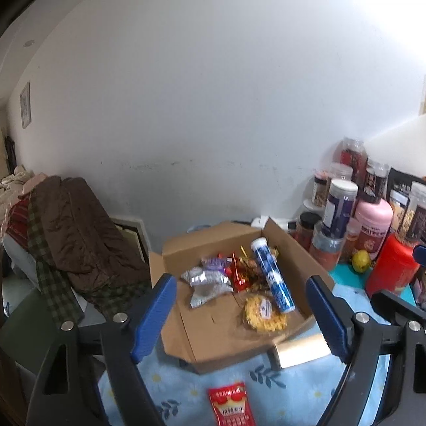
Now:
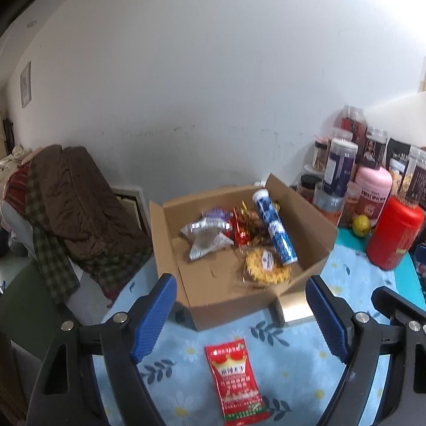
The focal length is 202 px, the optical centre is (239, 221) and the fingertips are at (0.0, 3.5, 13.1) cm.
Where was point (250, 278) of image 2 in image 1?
[249, 327]
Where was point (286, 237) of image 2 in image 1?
[284, 287]
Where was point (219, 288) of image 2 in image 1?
[219, 333]
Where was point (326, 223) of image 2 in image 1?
[323, 272]
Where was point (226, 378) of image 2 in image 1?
[227, 417]
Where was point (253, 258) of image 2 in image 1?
[252, 306]
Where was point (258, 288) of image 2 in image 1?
[256, 335]
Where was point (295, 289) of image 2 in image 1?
[293, 337]
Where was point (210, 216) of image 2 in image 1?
[209, 269]
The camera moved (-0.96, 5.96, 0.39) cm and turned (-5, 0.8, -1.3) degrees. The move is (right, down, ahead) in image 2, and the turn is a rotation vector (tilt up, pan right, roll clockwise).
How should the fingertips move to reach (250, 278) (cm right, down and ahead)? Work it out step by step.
In image 1: (249, 327)
Lens distortion: too large to triangulate
Estimated depth ~ 34.5 cm
Right of the camera ~ 1.9 cm
Down from the camera ~ 10.0 cm
Offset = (right, down, depth) - fingertips = (1.9, 10.0, 34.5) - (0.0, 3.5, 13.1) = (1.9, 6.5, 21.4) cm
If I closed now, would that point be between the fingertips? no
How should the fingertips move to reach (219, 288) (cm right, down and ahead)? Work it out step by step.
In image 1: (219, 333)
Lens distortion: too large to triangulate
Estimated depth ~ 34.1 cm
Right of the camera ~ -3.5 cm
Down from the camera ~ 11.7 cm
Offset = (right, down, depth) - fingertips = (-3.5, 11.7, 34.1) - (0.0, 3.5, 13.1) = (-3.5, 8.2, 21.0) cm
If I closed now, would that point be between the fingertips? no
